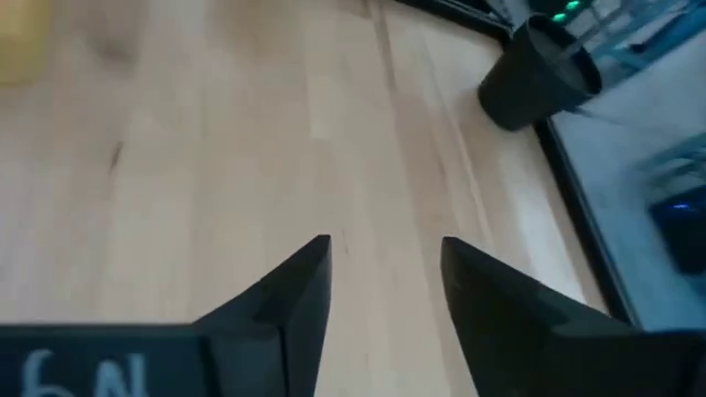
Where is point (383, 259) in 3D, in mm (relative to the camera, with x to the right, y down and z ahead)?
(26, 51, 297)

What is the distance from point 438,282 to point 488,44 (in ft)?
1.358

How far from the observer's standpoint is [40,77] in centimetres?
23.9

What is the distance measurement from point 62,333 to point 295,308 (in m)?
0.039

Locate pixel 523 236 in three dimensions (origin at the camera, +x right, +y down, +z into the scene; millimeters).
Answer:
(187, 41, 389)

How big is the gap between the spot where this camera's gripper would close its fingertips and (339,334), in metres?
0.165

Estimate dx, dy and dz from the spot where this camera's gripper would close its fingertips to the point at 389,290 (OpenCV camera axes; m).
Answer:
(0.020, 0.055, 0.178)

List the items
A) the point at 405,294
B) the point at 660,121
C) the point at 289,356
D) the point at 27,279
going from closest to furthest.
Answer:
the point at 289,356 < the point at 27,279 < the point at 405,294 < the point at 660,121

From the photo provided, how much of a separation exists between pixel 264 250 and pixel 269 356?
0.201 meters

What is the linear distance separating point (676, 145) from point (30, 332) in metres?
3.901

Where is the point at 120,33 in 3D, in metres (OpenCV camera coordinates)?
(-0.183, -0.130, 0.280)

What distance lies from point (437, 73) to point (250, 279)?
1.141 feet

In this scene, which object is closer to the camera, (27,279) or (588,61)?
(27,279)

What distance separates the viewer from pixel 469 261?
0.087 m

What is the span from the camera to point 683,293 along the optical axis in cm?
211.7

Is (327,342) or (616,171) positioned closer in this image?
(327,342)

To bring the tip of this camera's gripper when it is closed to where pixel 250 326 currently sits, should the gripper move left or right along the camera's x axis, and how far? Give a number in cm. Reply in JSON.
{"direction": "left", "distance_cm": 2.7}

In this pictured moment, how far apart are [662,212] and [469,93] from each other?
2.820 metres

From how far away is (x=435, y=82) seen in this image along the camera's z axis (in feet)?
1.454

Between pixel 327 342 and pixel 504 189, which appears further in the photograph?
pixel 504 189

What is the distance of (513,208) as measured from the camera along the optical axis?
1.319ft

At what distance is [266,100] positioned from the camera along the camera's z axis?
31.5 cm

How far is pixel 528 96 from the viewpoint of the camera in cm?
40.4

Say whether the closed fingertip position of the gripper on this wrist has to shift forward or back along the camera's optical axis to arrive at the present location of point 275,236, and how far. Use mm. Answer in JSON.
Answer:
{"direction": "forward", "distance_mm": 155}

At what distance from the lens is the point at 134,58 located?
276 millimetres

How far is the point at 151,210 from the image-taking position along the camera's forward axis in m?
0.234

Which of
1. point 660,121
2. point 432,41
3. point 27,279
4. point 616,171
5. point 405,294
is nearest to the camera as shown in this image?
point 27,279
